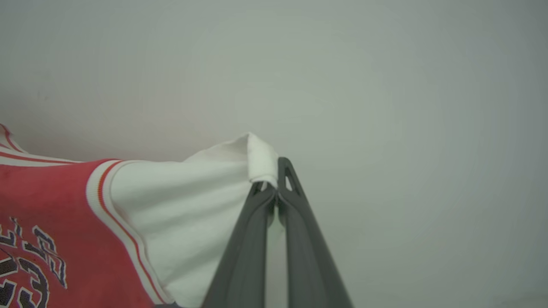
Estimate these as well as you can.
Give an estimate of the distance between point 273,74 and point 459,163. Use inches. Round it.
10

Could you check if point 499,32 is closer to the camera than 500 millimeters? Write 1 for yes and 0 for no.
1

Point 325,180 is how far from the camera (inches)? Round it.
10

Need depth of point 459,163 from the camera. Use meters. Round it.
0.24

